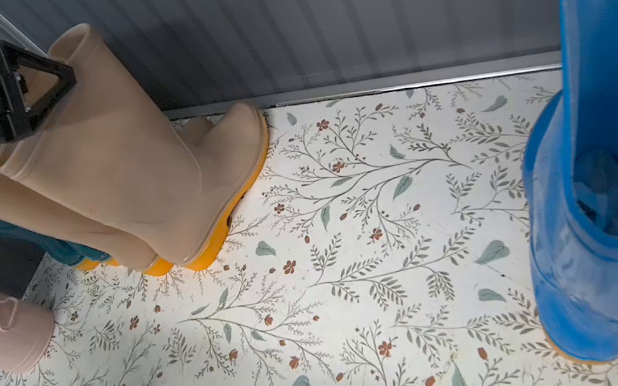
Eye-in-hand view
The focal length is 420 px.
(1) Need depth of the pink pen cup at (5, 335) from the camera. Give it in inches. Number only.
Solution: 22
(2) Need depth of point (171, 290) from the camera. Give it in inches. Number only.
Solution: 22
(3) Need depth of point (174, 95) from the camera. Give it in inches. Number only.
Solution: 30
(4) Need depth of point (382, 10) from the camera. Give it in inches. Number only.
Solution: 20
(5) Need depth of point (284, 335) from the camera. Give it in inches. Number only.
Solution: 18
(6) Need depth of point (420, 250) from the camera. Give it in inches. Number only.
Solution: 17
